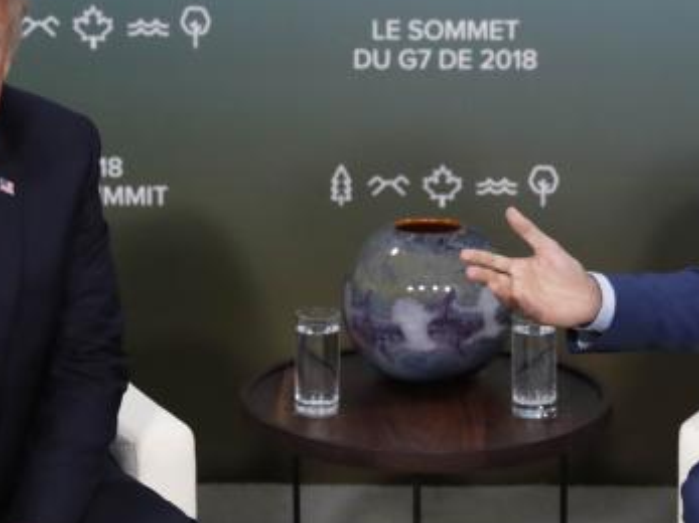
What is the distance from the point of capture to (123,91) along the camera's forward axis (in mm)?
3933

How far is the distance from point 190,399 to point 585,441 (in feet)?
4.54

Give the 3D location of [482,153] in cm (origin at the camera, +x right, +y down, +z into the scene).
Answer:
(26, -21, 392)

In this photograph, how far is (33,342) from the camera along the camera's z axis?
2646 millimetres

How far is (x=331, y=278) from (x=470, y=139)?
1.28 ft

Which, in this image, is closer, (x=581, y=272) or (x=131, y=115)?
(x=581, y=272)

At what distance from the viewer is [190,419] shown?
4129mm

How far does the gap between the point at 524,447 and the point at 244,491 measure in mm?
1434

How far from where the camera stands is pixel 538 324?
2941 mm

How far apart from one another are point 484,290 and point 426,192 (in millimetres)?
986

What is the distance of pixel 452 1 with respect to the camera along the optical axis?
152 inches

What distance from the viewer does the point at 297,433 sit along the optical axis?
2861 millimetres

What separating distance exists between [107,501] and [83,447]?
0.08 m

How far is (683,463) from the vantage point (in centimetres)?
273

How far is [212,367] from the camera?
4.09 metres

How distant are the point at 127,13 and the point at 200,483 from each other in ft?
3.21

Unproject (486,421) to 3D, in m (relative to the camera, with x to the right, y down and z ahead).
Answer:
(0.20, 0.23, 2.92)

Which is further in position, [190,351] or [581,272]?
[190,351]

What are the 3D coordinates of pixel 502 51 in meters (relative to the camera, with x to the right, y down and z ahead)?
(0.29, -0.40, 3.87)

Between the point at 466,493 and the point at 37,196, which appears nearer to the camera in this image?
the point at 37,196

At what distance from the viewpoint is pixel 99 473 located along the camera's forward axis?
2.67 metres
